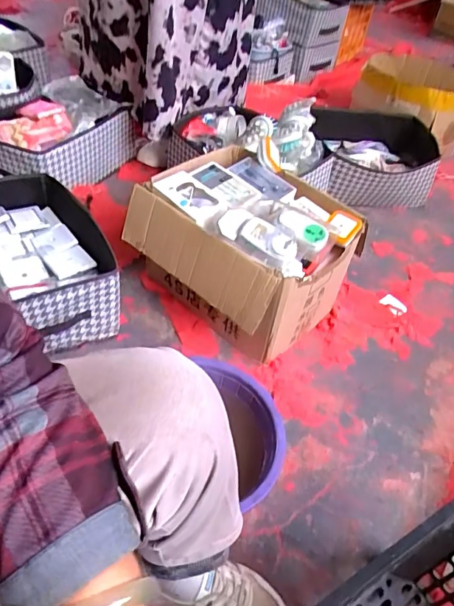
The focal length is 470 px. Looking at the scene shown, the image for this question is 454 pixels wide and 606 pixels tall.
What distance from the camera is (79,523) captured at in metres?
0.271

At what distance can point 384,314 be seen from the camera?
3.734 ft

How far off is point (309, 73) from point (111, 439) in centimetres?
221.0

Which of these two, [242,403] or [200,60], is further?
[200,60]

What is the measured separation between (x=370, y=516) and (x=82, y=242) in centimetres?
82.6

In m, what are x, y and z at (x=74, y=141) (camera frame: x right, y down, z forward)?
(-0.423, -0.447, 1.290)

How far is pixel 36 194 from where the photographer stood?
118.5 centimetres

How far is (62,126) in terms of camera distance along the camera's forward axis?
54.15 inches

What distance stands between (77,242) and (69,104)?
0.609m

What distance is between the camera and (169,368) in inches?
15.07

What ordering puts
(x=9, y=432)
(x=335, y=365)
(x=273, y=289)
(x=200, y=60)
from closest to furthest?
(x=9, y=432) < (x=273, y=289) < (x=335, y=365) < (x=200, y=60)

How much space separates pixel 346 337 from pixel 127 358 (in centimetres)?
79.0

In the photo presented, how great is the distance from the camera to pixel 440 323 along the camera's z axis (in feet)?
3.774

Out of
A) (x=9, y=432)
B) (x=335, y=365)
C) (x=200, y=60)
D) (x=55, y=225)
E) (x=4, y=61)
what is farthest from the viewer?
(x=4, y=61)

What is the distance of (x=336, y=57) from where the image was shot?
85.36 inches

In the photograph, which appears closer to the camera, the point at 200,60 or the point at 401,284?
the point at 401,284

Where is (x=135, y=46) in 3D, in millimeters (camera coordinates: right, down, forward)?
(-272, -758, 1381)

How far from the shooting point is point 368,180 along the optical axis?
137.2 cm

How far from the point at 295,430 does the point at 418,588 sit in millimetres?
306

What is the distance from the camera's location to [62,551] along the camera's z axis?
0.261 meters

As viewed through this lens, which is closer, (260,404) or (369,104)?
(260,404)

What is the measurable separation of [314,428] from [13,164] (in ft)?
3.426

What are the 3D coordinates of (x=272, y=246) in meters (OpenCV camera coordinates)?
(0.079, -0.099, 0.818)
